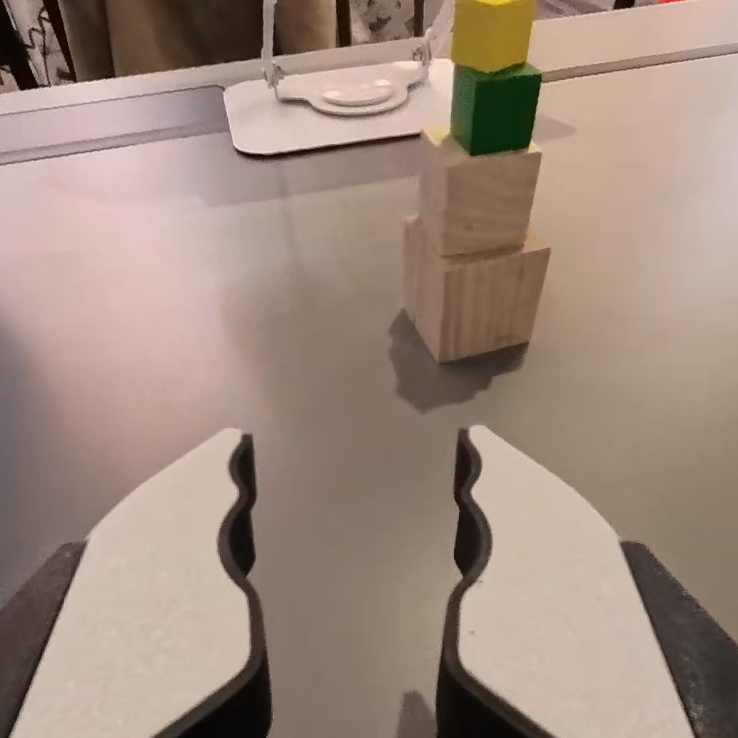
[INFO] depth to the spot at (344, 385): 27.8 centimetres
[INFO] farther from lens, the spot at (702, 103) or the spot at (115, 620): The spot at (702, 103)
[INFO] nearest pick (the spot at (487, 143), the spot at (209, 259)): The spot at (487, 143)
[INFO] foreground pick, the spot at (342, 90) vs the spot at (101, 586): The spot at (101, 586)
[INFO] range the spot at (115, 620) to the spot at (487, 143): 22.0 centimetres
